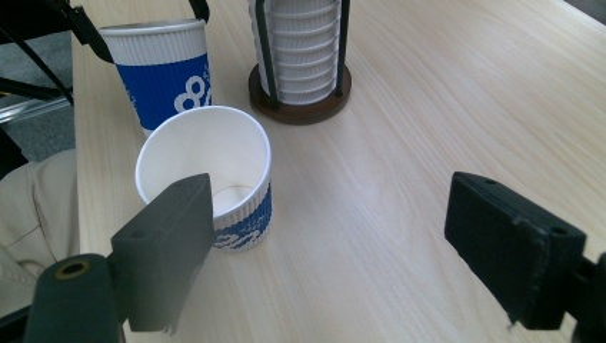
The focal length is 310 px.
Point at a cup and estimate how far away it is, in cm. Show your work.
Pixel: (156, 49)
Edges: (124, 82), (204, 46)
Span in pixels = √((204 - 124)² + (82 - 46)²) = 88 px
Physical span ≈ 6.5 cm
Depth = focal length × physical span / span in pixels = 310 × 6.5 / 88 = 22.9 cm
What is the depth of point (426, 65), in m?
0.344
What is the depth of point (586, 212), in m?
0.247
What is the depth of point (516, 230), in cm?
7.1
